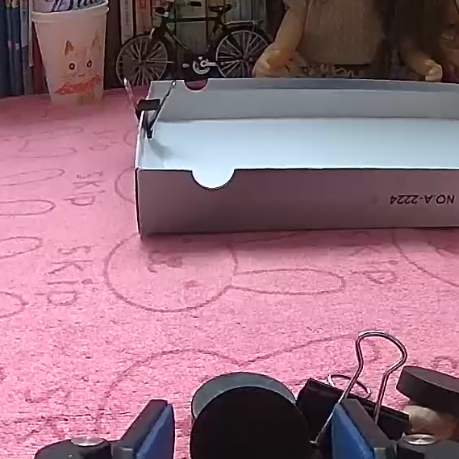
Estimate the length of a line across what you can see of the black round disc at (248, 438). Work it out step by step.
Real span ≈ 3.2 cm
Opposite edges: (190, 436), (311, 441)
Span in pixels = √((311 - 190)² + (441 - 436)²) = 121 px
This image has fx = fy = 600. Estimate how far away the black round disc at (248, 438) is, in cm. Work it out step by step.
Depth = focal length · real span / span in pixels = 600 · 3.2 / 121 = 15.9 cm
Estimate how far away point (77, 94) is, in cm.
55.7
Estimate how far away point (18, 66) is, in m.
0.58
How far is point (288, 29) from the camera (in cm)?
55.7
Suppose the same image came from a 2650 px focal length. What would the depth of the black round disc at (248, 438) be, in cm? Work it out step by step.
Depth = focal length · real span / span in pixels = 2650 · 3.2 / 121 = 70.1 cm
